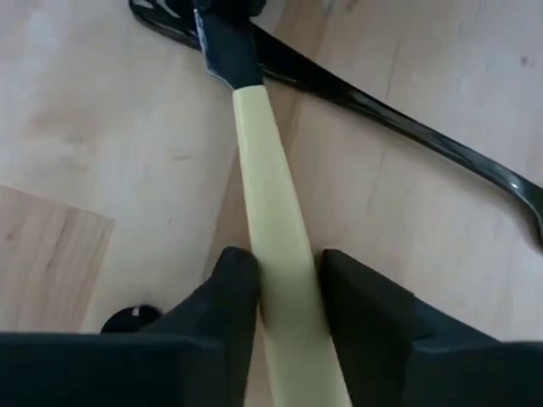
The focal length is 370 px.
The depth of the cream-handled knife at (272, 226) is 3.5 inches.
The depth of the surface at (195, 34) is 3.8 inches.
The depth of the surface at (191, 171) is 3.8 inches.
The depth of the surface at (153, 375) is 1.3 inches.
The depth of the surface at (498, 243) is 4.2 inches.
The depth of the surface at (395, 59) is 4.1 inches.
